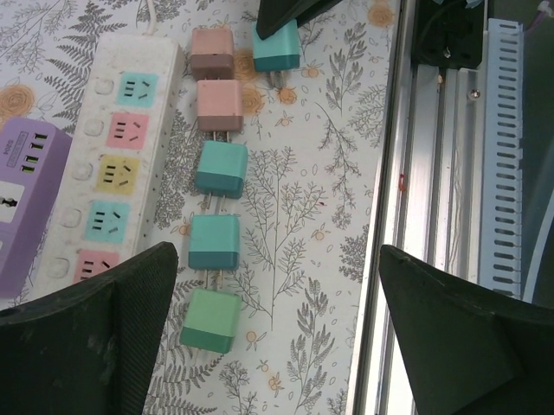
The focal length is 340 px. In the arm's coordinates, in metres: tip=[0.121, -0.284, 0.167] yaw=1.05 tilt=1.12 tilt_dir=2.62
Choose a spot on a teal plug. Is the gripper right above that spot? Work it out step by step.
Teal plug: at (277, 47)
Spot straight below the gripper: (279, 273)
Offset right in the image ≈ -0.001 m
Offset up in the image ≈ 0.202 m
Image right, in the arm's axes = (cos(yaw), sin(yaw)) = (cos(1.05), sin(1.05)) = (0.498, 0.867)
Image up, in the arm's axes = (-sin(yaw), cos(yaw)) = (-0.867, 0.498)
Move = offset right × image right + offset up × image up = -0.001 × (0.498, 0.867) + 0.202 × (-0.867, 0.498) = (-0.176, 0.100) m
Target = tip + move = (0.121, -0.284) + (-0.176, 0.100) = (-0.055, -0.184) m
Distance to move = √((-0.176)² + 0.100²) = 0.202 m
Lined up (within 0.02 m)? 0.202 ≥ 0.02, so no
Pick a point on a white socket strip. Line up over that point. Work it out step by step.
White socket strip: at (121, 147)
Spot straight below the gripper: (279, 273)
Offset right in the image ≈ -0.139 m
Offset up in the image ≈ 0.108 m
Image right, in the arm's axes = (cos(yaw), sin(yaw)) = (cos(1.05), sin(1.05)) = (0.498, 0.867)
Image up, in the arm's axes = (-sin(yaw), cos(yaw)) = (-0.867, 0.498)
Move = offset right × image right + offset up × image up = -0.139 × (0.498, 0.867) + 0.108 × (-0.867, 0.498) = (-0.163, -0.067) m
Target = tip + move = (0.121, -0.284) + (-0.163, -0.067) = (-0.042, -0.351) m
Distance to move = √((-0.163)² + (-0.067)²) = 0.176 m
Lined up to begin with (within 0.02 m)? 0.176 ≥ 0.02, so no
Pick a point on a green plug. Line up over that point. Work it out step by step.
Green plug: at (212, 320)
Spot straight below the gripper: (279, 273)
Offset right in the image ≈ -0.054 m
Offset up in the image ≈ -0.039 m
Image right, in the arm's axes = (cos(yaw), sin(yaw)) = (cos(1.05), sin(1.05)) = (0.498, 0.867)
Image up, in the arm's axes = (-sin(yaw), cos(yaw)) = (-0.867, 0.498)
Move = offset right × image right + offset up × image up = -0.054 × (0.498, 0.867) + (-0.039) × (-0.867, 0.498) = (0.007, -0.066) m
Target = tip + move = (0.121, -0.284) + (0.007, -0.066) = (0.128, -0.350) m
Distance to move = √(0.007² + (-0.066)²) = 0.066 m
Lined up to begin with (within 0.02 m)? 0.066 ≥ 0.02, so no
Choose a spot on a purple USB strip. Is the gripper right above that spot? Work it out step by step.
Purple USB strip: at (26, 199)
Spot straight below the gripper: (279, 273)
Offset right in the image ≈ -0.217 m
Offset up in the image ≈ 0.060 m
Image right, in the arm's axes = (cos(yaw), sin(yaw)) = (cos(1.05), sin(1.05)) = (0.498, 0.867)
Image up, in the arm's axes = (-sin(yaw), cos(yaw)) = (-0.867, 0.498)
Move = offset right × image right + offset up × image up = -0.217 × (0.498, 0.867) + 0.060 × (-0.867, 0.498) = (-0.160, -0.158) m
Target = tip + move = (0.121, -0.284) + (-0.160, -0.158) = (-0.039, -0.442) m
Distance to move = √((-0.160)² + (-0.158)²) = 0.225 m
Lined up (within 0.02 m)? 0.225 ≥ 0.02, so no
